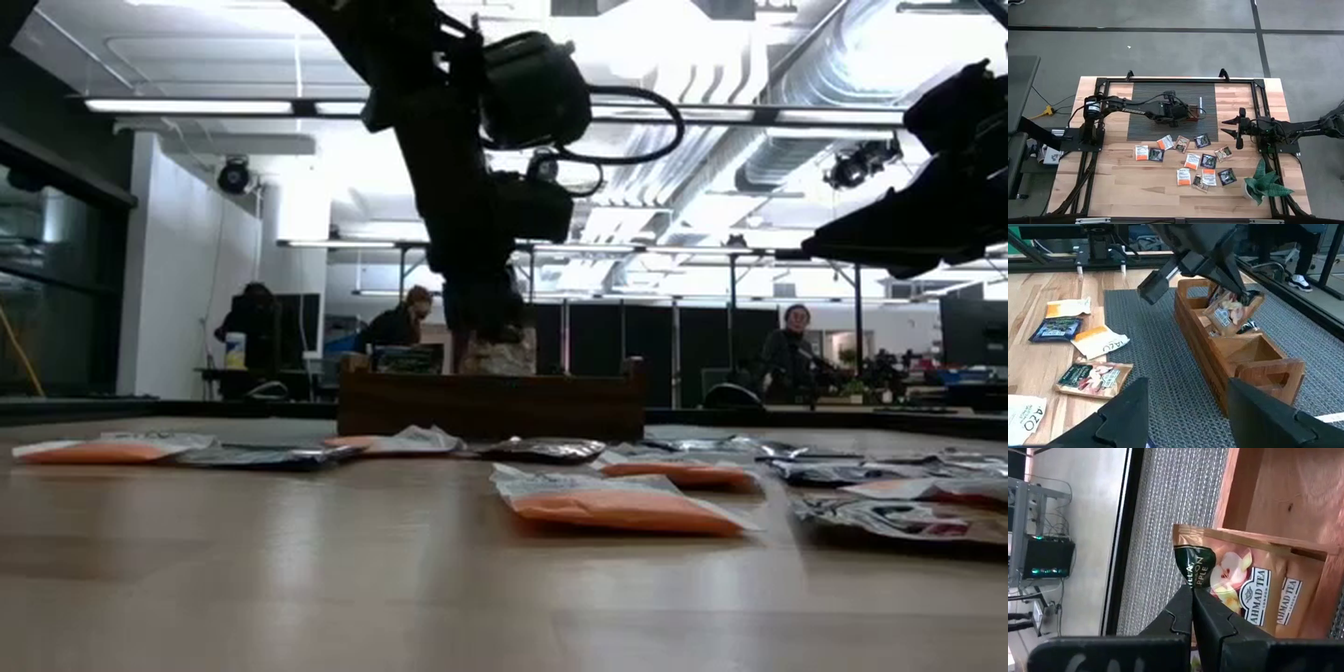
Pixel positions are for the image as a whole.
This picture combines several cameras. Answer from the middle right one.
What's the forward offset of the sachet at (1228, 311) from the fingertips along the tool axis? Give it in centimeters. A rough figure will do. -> Approximately 24 cm.
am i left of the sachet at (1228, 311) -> Yes.
